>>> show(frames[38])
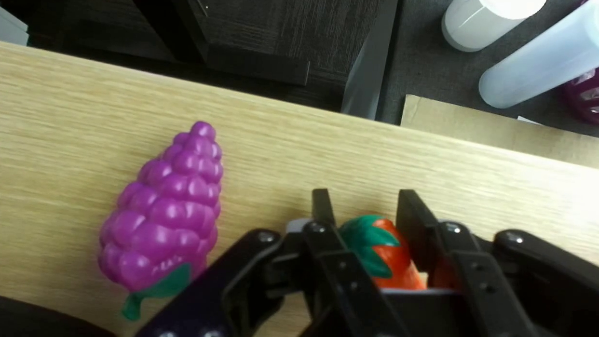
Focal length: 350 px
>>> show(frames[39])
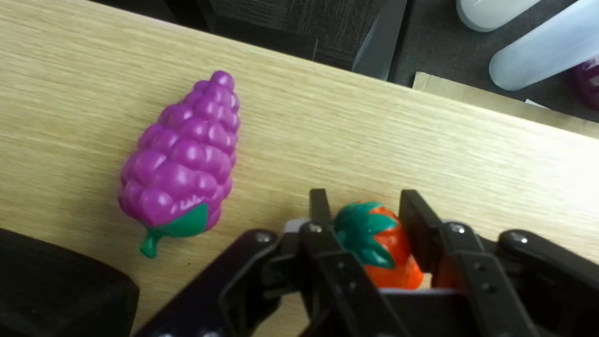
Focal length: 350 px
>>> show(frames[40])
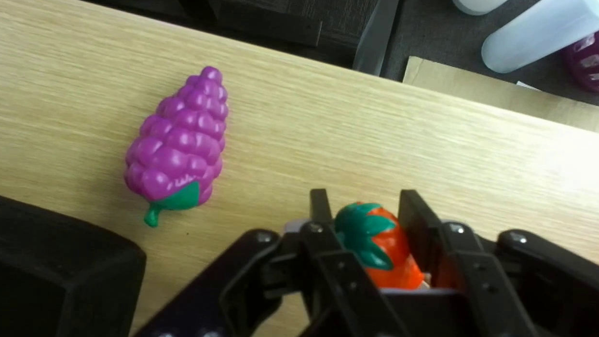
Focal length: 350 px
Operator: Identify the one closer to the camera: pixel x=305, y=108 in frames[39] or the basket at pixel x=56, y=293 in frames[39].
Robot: the basket at pixel x=56, y=293 in frames[39]
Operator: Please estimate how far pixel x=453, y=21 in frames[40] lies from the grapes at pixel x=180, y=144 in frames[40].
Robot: 40.1cm
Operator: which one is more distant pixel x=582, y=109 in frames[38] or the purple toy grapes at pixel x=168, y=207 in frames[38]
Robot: pixel x=582, y=109 in frames[38]
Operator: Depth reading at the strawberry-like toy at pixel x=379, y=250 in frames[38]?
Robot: 14.2cm
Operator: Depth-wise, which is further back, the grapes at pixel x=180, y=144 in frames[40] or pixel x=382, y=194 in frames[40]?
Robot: pixel x=382, y=194 in frames[40]
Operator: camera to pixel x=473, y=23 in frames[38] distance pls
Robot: 37.5cm
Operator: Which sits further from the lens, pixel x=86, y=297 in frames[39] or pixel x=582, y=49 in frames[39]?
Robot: pixel x=582, y=49 in frames[39]
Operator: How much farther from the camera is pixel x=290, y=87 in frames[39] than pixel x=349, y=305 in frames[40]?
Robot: 10.6cm
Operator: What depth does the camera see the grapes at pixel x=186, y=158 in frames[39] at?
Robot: 14.2cm
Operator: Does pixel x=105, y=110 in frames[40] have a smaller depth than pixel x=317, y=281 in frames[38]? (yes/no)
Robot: no
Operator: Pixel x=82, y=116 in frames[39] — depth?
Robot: 18.2cm
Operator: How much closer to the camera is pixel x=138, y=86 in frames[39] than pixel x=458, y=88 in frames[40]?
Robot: 24.5cm
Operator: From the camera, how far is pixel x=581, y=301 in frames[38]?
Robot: 9.7cm
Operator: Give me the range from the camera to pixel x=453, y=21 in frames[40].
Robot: 43.6cm
